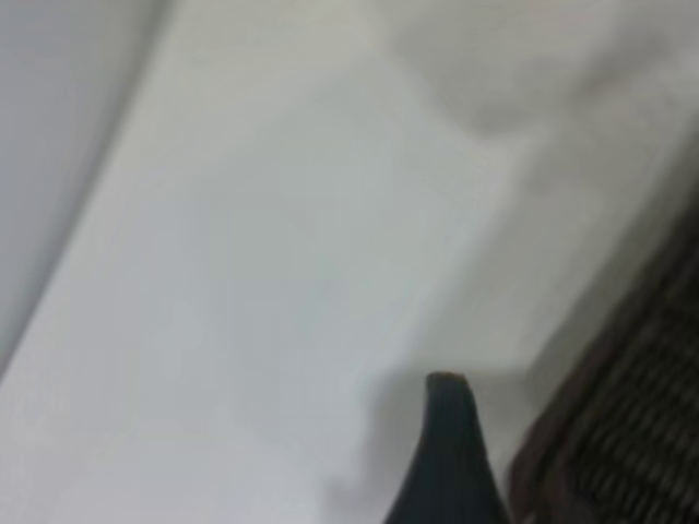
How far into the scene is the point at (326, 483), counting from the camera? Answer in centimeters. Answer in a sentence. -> Looking through the camera, the point at (326, 483) is about 37.2 cm away.
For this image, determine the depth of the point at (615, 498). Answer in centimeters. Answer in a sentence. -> The depth of the point at (615, 498) is 31.3 cm.
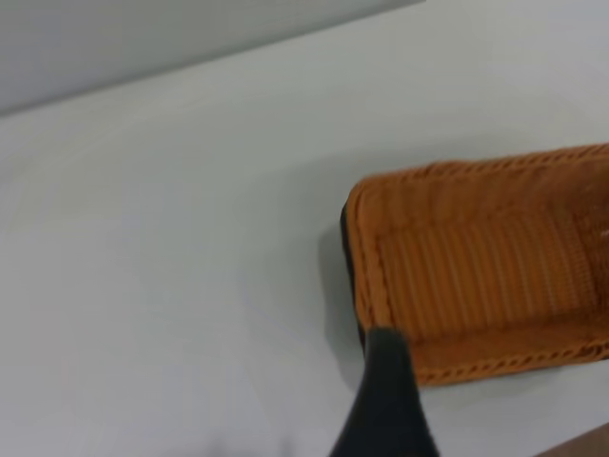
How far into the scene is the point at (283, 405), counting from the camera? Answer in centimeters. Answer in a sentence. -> Looking through the camera, the point at (283, 405) is about 61.2 cm away.
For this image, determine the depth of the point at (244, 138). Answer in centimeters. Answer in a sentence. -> The depth of the point at (244, 138) is 71.9 cm.
